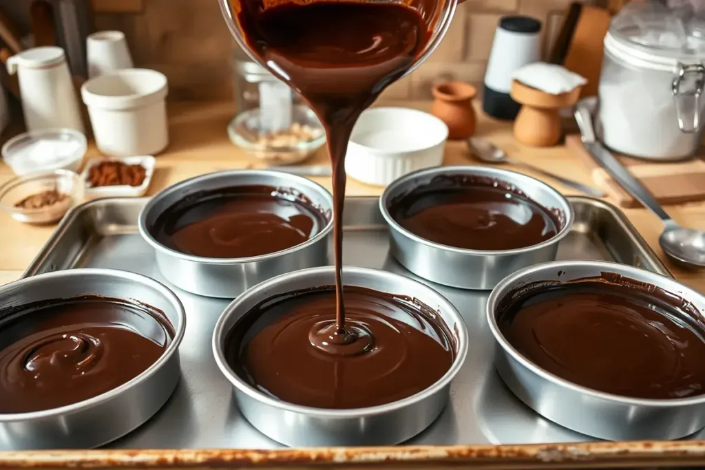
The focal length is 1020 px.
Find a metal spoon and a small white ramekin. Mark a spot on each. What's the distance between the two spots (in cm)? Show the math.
Metal spoon: at (501, 157), depth ≈ 97.9 cm
Small white ramekin: at (394, 144), depth ≈ 98.1 cm
Gap in the image plane ≈ 10.3 cm
Depth gap = 98.1 - 97.9 = 0.2 cm
Distance = √(gap in the image plane² + depth gap²) = √(10.3² + 0.2²) = 10.3 cm
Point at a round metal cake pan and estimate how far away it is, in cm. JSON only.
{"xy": [340, 420], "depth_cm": 67.1}
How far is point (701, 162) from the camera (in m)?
0.98
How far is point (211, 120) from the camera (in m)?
1.07
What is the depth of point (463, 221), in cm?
87.3
